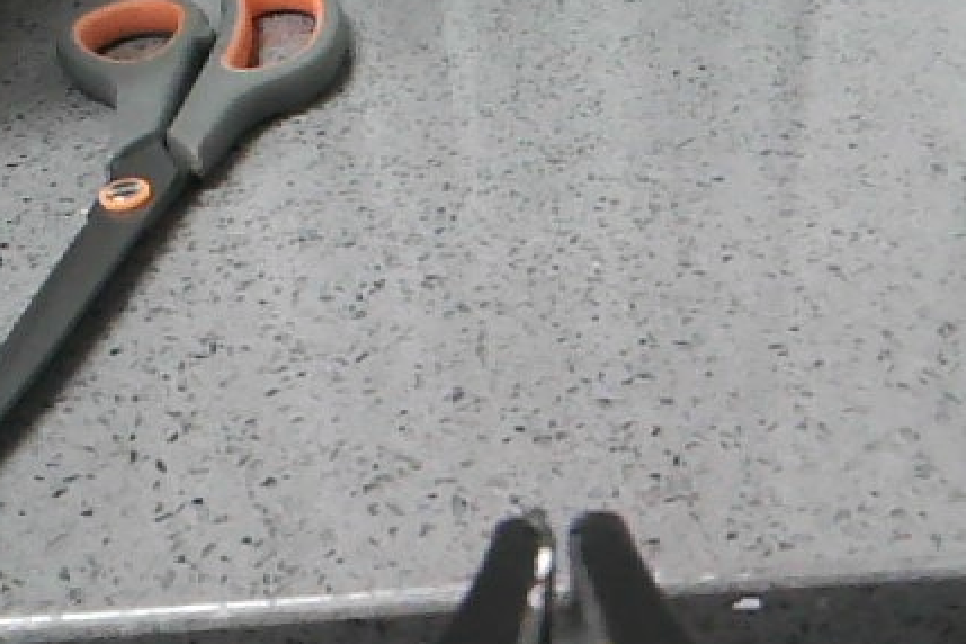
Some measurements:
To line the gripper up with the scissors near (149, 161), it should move 9.2 centimetres left and 1.1 centimetres up.
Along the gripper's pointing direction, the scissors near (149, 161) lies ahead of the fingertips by 15.0 centimetres.
